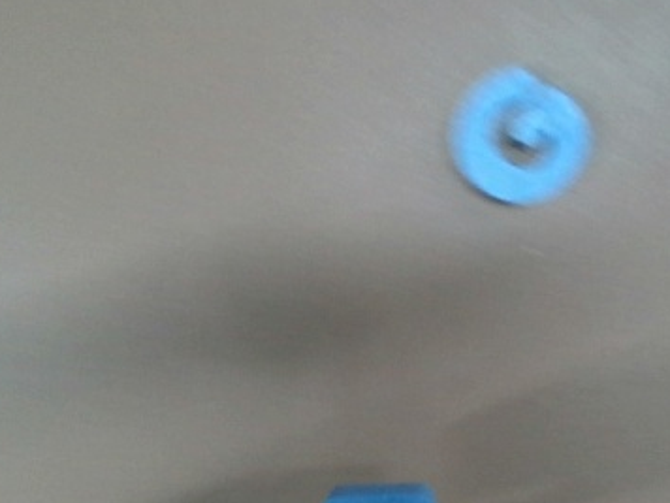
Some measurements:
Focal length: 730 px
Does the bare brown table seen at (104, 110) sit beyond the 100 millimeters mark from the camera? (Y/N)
Y.
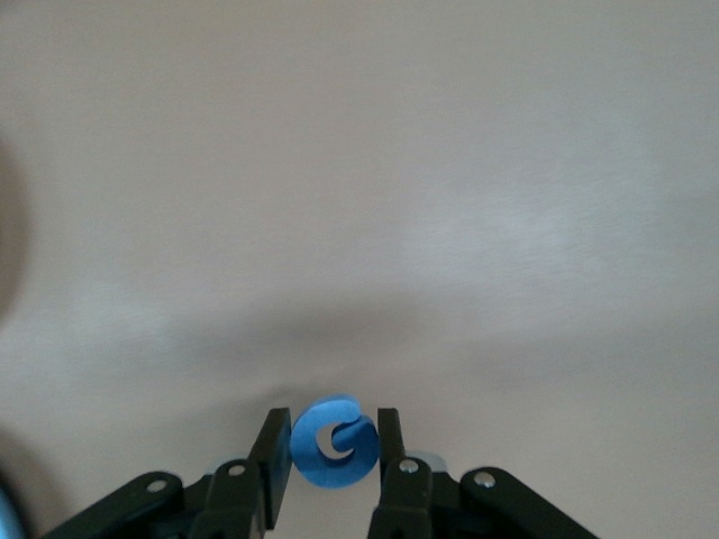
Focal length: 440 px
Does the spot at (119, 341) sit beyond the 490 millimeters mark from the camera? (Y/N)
N.
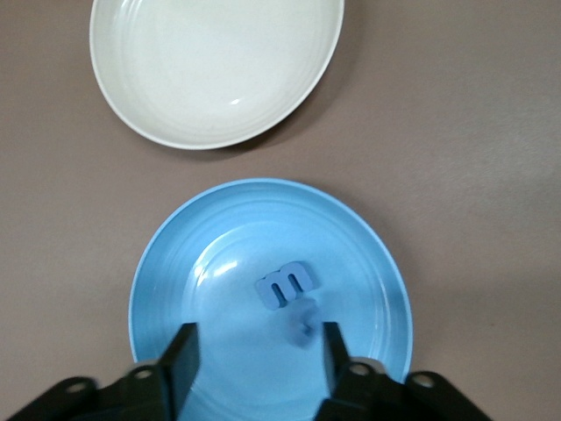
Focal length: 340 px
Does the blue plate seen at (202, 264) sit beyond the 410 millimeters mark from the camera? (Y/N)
N.
